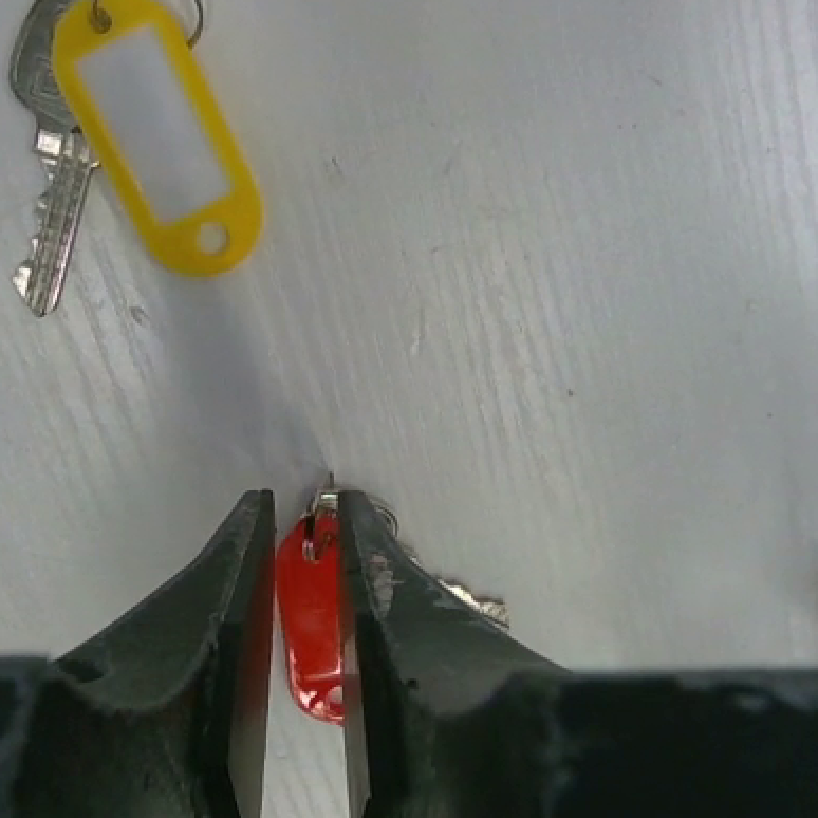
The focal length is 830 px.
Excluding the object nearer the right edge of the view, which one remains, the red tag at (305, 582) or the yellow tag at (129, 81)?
the yellow tag

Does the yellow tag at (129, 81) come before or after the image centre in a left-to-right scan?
before

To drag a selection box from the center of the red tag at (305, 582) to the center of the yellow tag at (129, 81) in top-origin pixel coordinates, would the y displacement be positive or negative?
negative

